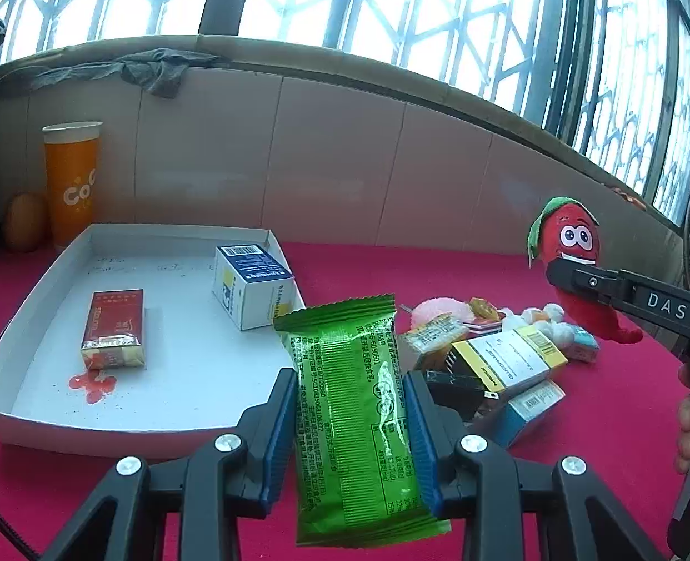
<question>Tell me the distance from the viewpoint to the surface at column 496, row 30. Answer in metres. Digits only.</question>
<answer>0.678</answer>
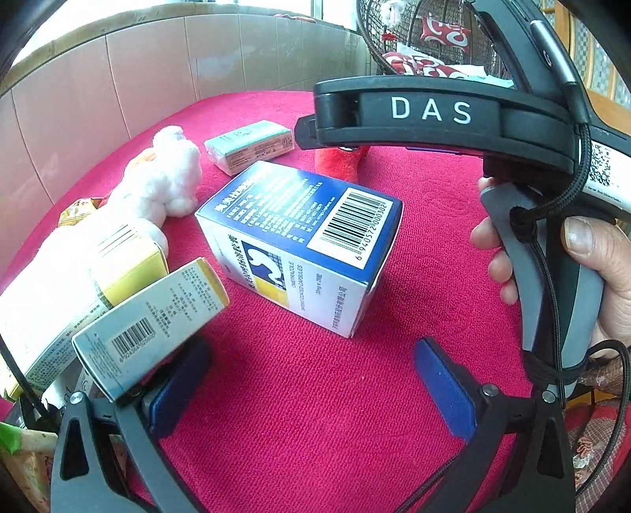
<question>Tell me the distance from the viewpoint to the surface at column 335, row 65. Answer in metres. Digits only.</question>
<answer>1.208</answer>
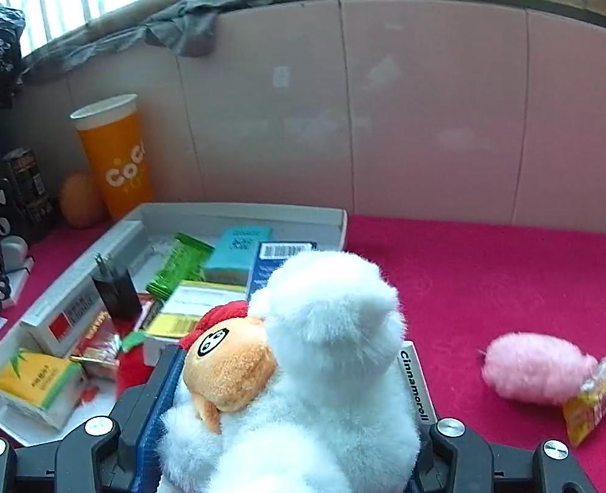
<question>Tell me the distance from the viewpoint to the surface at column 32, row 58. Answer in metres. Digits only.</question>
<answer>0.430</answer>
